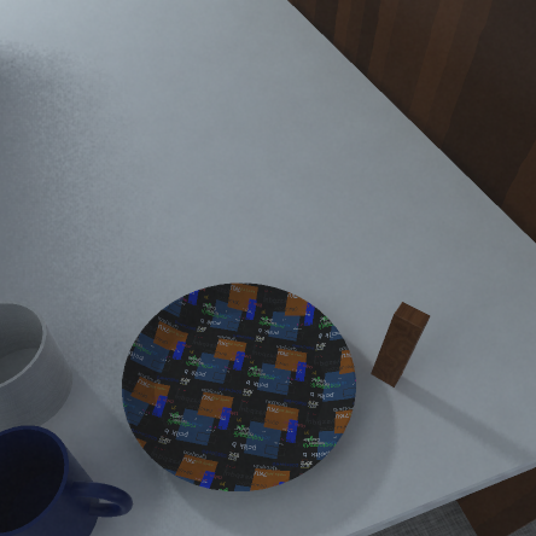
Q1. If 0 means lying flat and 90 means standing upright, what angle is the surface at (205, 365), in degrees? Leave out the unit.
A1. 0

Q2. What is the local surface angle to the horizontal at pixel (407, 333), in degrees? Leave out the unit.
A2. 90

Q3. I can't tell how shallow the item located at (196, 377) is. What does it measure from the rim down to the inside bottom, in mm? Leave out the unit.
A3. 17

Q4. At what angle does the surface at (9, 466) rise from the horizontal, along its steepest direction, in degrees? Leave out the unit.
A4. 90

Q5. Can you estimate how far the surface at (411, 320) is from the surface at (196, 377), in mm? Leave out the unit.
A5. 205

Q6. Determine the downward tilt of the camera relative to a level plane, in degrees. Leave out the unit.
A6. 48

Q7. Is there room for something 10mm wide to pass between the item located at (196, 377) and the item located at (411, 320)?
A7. Yes

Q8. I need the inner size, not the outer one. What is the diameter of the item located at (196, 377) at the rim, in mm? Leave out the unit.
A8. 211

